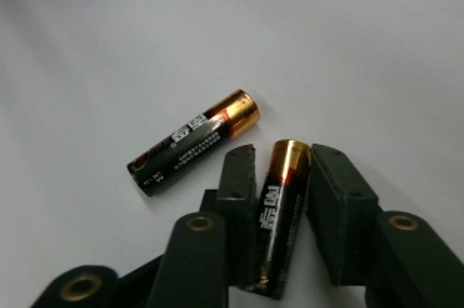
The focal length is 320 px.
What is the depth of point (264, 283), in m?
0.083
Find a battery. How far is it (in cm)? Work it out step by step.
Pixel: (227, 119)
Edges: (136, 182), (252, 100)
Apparent size = √((252 - 136)² + (182 - 100)²) = 142 px
Actual size ≈ 5.0 cm
Depth = focal length × actual size / apparent size = 320 × 5.0 / 142 = 11.3 cm
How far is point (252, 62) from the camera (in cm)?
13.9
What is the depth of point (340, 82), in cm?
13.2
